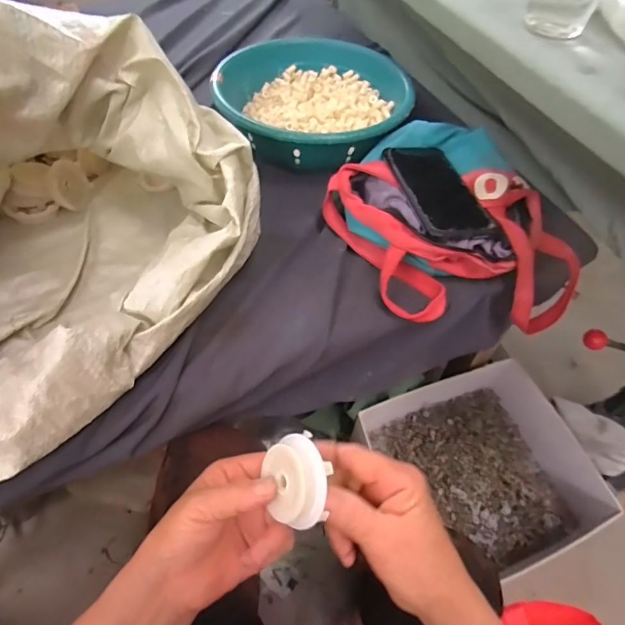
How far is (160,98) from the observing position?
1.247ft

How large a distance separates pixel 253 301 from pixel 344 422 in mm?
389

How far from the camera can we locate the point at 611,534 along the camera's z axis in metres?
0.79

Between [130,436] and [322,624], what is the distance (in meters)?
0.54

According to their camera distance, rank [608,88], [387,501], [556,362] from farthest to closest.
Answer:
[556,362], [608,88], [387,501]

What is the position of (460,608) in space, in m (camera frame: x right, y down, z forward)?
(0.088, 0.177, 0.258)

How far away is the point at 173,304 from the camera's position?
1.220 ft

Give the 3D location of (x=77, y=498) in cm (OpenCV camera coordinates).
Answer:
(-44.6, 35.3, 81.9)

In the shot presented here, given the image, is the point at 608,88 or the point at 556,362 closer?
the point at 608,88

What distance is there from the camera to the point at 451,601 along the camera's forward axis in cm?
26.0

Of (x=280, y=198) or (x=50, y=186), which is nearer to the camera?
(x=50, y=186)

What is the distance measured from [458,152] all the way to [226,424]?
1.444 ft

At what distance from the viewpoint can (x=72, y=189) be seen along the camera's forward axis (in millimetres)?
517

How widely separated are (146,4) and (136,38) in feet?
2.27

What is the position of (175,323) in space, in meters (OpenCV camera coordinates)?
(-0.119, 0.009, 0.373)

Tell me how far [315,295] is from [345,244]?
81 mm

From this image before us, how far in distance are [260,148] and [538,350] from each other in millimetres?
846

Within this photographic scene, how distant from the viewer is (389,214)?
458 mm

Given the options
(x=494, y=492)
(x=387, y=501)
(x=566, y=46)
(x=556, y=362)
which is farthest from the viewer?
(x=556, y=362)

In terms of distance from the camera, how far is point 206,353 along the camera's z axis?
0.41 meters

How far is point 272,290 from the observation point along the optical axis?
459 millimetres

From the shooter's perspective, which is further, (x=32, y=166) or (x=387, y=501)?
(x=32, y=166)

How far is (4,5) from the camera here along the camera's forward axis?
315 millimetres
